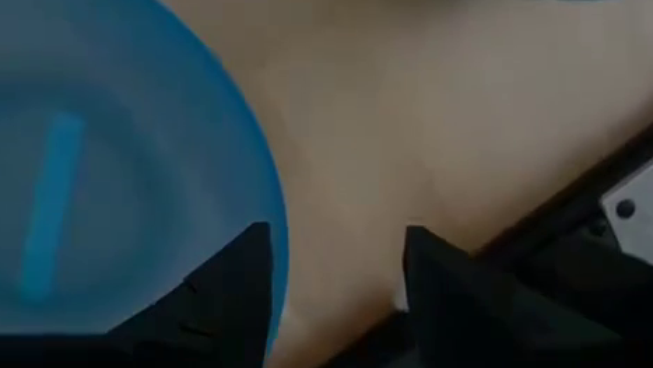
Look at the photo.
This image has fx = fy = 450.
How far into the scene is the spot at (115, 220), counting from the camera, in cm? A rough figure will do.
Around 17 cm.

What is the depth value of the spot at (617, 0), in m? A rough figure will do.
Around 0.23 m.

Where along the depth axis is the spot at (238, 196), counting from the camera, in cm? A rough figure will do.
Somewhere near 18 cm.

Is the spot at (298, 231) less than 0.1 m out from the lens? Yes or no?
no

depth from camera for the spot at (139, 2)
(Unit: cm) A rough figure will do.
About 16 cm from the camera.

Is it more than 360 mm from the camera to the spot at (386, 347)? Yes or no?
no

